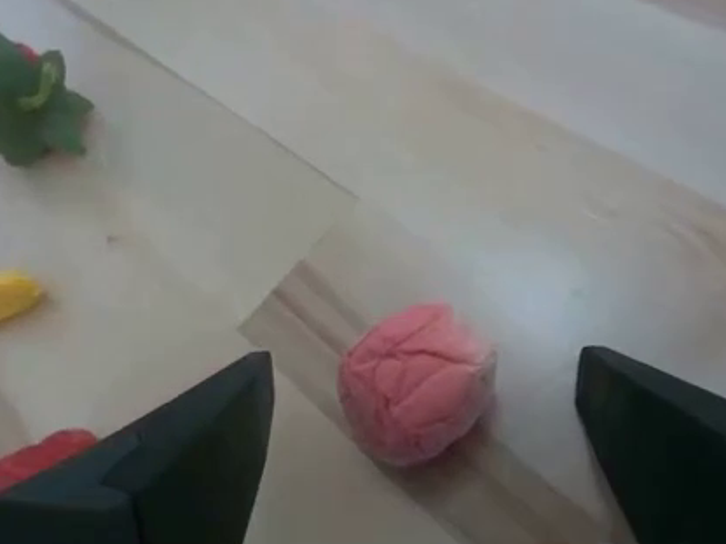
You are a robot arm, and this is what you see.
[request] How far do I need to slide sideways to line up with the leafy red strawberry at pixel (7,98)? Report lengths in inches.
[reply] 4.4 in to the left.
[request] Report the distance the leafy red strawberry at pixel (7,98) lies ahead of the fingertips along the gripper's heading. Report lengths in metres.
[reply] Around 0.065 m.
